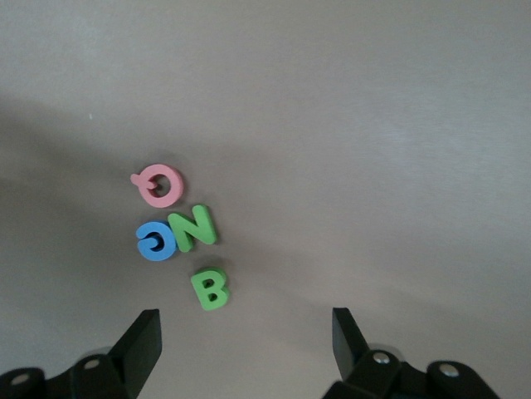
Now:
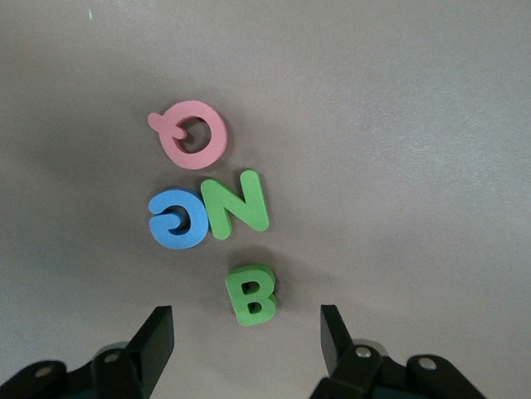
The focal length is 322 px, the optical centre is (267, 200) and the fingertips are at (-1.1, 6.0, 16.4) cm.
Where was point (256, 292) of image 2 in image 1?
[212, 286]
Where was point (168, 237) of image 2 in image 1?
[150, 253]
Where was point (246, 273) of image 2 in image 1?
[204, 273]
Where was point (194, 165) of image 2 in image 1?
[162, 205]
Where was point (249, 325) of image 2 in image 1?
[210, 309]
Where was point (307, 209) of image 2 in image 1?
[241, 227]
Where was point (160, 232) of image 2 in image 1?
[145, 250]
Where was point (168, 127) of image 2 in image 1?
[143, 182]
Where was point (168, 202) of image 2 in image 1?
[148, 230]
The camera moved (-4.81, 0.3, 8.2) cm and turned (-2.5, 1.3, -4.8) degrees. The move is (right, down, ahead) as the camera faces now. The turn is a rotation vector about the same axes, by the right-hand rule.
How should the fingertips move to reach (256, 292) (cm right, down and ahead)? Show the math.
Match in image 1: (212, 286)
Lens distortion: small
With the camera's turn undone = (212, 286) rotated by (2.5, -1.3, 4.8) degrees = (199, 266)
Disparity in x = 199 − 256 = -57 px
Pixels from centre = 199 − 267 = -68 px
Depth = (focal length × move right − pixels from centre × move ahead) ÷ disparity = (322 × (-4.81) − (-68) × 8.2) ÷ (-57) = (-1548.82 − (-557.6)) ÷ (-57) = -991.22 ÷ (-57) = 17.4 cm
Right of the camera = (x − centre x) × depth ÷ focal length = (256 − 267) × 17.4 ÷ 322 = -0.6 cm
Down from the camera = (y − centre y) × depth ÷ focal length = (292 − 200) × 17.4 ÷ 322 = 5.0 cm
Offset = (right, down, depth) − fingertips = (-0.6, 5.0, 17.4) − (-1.1, 6.0, 16.4) = (0.5, -1.0, 1.0) cm
Between the fingers? maybe
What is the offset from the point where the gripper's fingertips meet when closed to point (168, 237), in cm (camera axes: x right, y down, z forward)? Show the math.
Match in image 1: (150, 253)
Lens distortion: small
With the camera's turn undone = (150, 253) rotated by (2.5, -1.3, 4.8) degrees = (139, 229)
Disparity in x = 139 − 168 = -29 px
Pixels from centre = 139 − 267 = -128 px
Depth = (focal length × move right − pixels from centre × move ahead) ÷ disparity = (322 × (-4.81) − (-128) × 8.2) ÷ (-29) = (-1548.82 − (-1049.6)) ÷ (-29) = -499.22 ÷ (-29) = 17.2 cm
Right of the camera = (x − centre x) × depth ÷ focal length = (168 − 267) × 17.2 ÷ 322 = -5.3 cm
Down from the camera = (y − centre y) × depth ÷ focal length = (237 − 200) × 17.2 ÷ 322 = 2.0 cm
Offset = (right, down, depth) − fingertips = (-5.3, 2.0, 17.2) − (-1.1, 6.0, 16.4) = (-4.2, -4.0, 0.8) cm
Between the fingers? no
